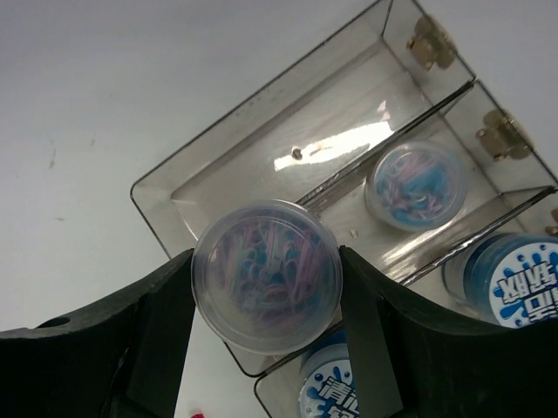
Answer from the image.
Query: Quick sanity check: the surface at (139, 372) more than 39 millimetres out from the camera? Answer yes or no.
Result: yes
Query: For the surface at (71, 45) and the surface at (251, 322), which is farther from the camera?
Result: surface at (71, 45)
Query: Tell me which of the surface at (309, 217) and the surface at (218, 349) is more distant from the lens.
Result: surface at (218, 349)
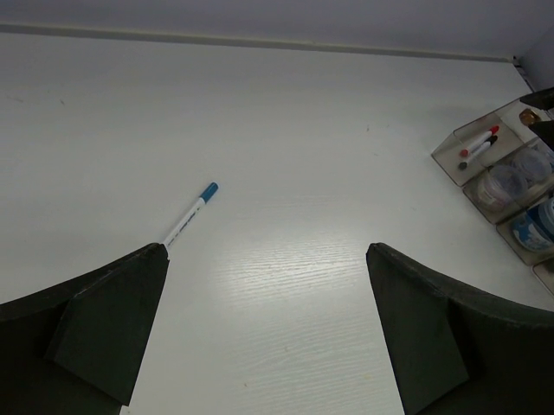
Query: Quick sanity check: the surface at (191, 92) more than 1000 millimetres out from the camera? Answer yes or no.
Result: no
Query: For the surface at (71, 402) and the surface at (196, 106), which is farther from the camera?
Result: surface at (196, 106)
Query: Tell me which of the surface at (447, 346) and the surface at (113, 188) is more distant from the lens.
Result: surface at (113, 188)
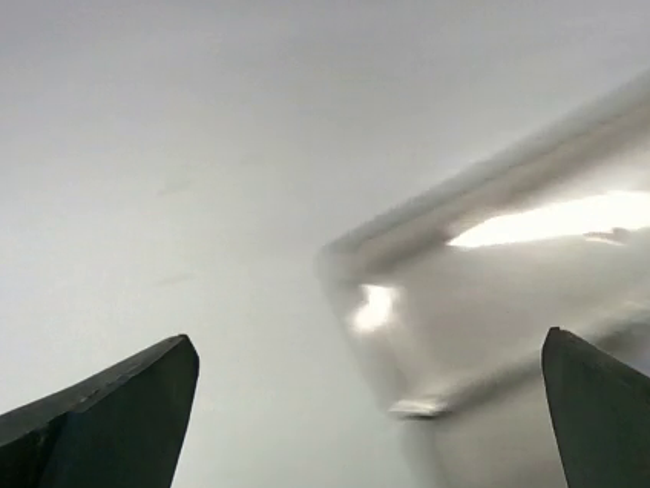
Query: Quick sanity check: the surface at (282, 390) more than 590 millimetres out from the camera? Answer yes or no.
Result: no
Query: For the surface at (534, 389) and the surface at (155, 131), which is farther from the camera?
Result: surface at (155, 131)
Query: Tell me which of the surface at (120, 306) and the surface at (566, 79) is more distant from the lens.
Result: surface at (120, 306)
